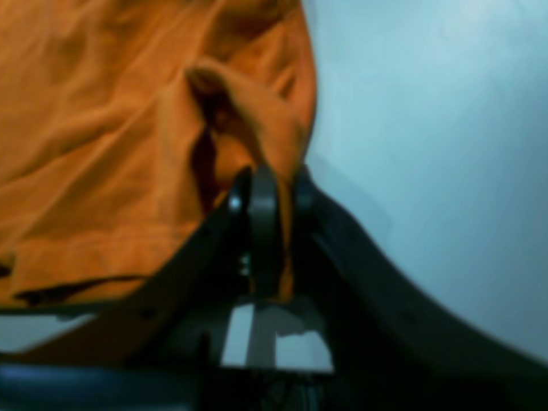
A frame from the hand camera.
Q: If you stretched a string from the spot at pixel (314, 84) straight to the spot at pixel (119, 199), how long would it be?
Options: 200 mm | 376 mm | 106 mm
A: 106 mm
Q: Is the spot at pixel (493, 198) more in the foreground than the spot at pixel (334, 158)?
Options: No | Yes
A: Yes
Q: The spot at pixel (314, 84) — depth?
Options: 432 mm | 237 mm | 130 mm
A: 130 mm
